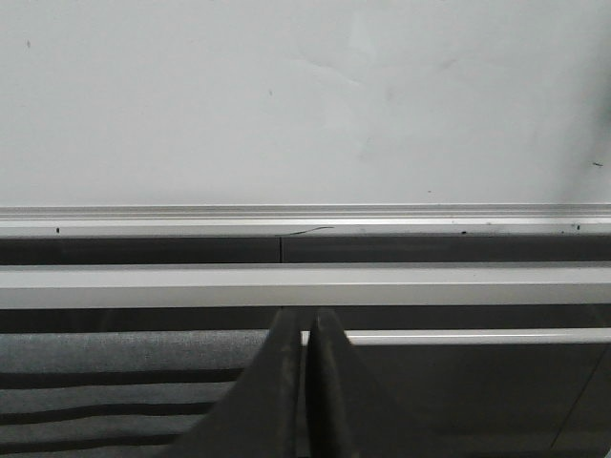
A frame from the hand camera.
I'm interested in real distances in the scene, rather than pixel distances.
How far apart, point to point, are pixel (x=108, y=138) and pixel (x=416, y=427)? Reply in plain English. About 20.4 cm apart.
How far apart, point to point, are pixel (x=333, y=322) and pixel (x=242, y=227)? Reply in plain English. About 16.1 cm apart.
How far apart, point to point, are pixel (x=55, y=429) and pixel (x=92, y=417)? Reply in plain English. About 3.3 cm apart.
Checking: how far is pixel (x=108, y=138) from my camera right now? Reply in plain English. Looks like 22.7 cm.
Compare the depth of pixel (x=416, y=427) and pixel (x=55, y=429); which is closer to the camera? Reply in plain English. It looks like pixel (x=416, y=427) is nearer.
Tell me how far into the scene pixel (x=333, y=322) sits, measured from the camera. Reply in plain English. Its depth is about 10.2 cm.
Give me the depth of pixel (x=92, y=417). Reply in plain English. Estimated at 35.3 cm.
